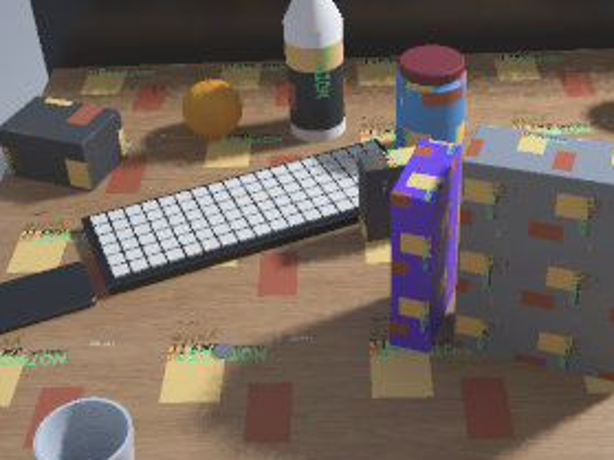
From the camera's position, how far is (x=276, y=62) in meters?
1.355

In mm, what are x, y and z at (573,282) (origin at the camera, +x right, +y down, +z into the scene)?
(219, 43, 797)

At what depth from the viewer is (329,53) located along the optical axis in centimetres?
111.8

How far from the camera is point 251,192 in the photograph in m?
1.075

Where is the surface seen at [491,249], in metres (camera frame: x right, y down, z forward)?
(0.154, 0.017, 0.807)

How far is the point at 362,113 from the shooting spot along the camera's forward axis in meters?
1.233

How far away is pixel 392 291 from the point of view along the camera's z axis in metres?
0.854

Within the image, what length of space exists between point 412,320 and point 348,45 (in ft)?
1.917

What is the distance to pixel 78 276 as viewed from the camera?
0.987 meters

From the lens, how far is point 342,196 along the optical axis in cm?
105.9

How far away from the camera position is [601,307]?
801 millimetres

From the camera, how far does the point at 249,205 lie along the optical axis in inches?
41.52

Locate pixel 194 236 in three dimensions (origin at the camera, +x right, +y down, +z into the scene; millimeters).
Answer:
(-117, 7, 1015)

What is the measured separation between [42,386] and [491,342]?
405 millimetres
